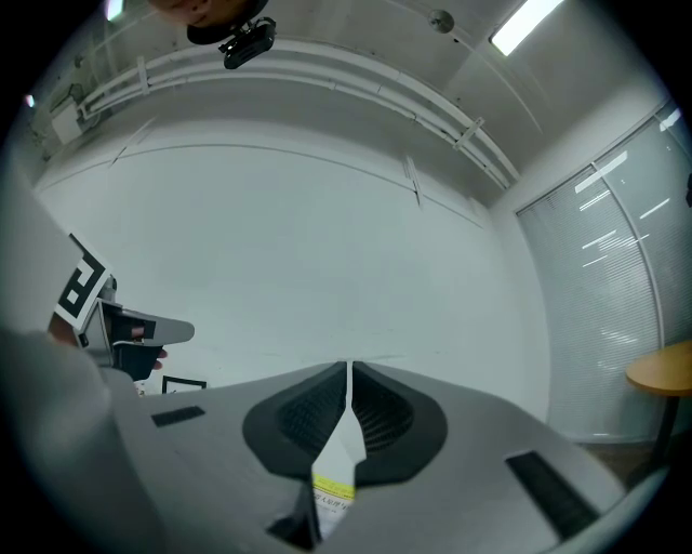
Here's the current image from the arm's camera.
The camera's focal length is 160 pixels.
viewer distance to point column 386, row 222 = 87 cm
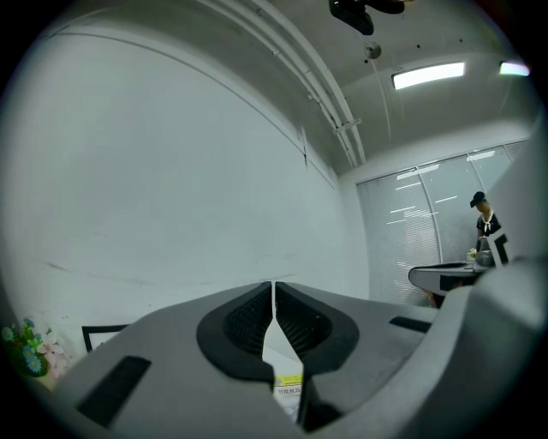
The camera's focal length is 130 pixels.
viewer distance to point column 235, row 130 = 60 cm
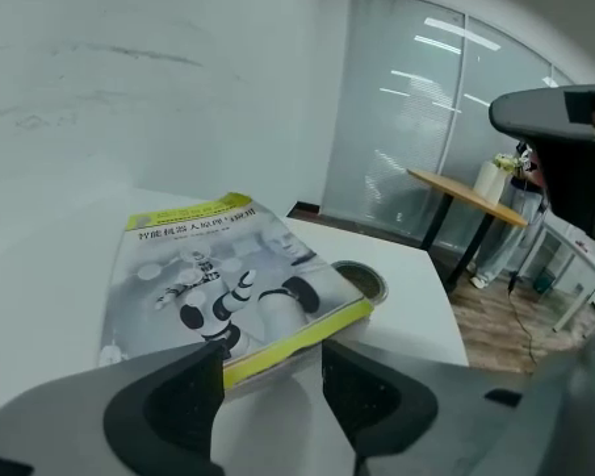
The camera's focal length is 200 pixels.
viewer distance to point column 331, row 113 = 178 cm
